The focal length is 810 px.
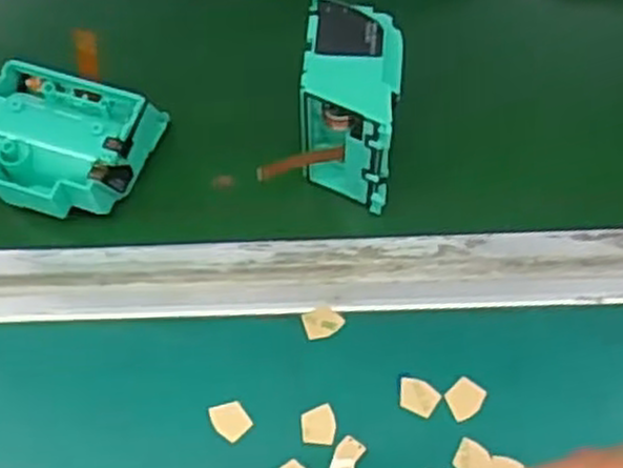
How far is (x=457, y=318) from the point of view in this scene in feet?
1.20

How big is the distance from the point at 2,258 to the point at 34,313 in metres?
0.04

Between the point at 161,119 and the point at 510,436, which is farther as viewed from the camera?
the point at 161,119

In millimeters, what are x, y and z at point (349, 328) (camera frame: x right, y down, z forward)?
(17, 43, 364)

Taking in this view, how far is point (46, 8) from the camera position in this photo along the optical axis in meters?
0.50

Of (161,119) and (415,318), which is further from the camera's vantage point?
(161,119)

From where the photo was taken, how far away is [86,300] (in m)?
0.37

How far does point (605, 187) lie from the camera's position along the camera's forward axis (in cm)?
45.9

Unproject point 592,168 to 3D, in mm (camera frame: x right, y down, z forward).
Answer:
(157, -36, 462)

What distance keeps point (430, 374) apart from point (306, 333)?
0.06 m

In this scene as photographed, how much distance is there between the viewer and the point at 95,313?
36.7cm

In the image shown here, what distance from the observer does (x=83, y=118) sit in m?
0.38

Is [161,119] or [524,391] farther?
[161,119]

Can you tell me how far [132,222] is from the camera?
40.6cm

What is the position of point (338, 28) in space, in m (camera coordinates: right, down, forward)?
(0.012, -0.089, 0.361)

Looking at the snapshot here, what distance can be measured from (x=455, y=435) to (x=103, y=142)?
205 mm

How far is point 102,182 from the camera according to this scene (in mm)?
369

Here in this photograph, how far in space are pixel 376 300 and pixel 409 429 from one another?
0.06 m

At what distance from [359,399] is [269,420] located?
0.04 meters

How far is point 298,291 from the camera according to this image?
1.223ft

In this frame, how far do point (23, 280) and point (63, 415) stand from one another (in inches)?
2.86
